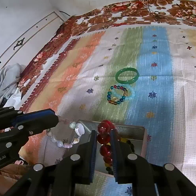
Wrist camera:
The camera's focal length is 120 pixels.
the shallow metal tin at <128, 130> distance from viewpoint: 0.212 m
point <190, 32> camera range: 0.389 m
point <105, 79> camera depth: 0.391 m
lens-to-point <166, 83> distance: 0.289 m
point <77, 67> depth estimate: 0.501 m
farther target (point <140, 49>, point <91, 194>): Point <140, 49>
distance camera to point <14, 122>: 0.128 m
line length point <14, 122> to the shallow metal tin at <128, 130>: 0.187 m
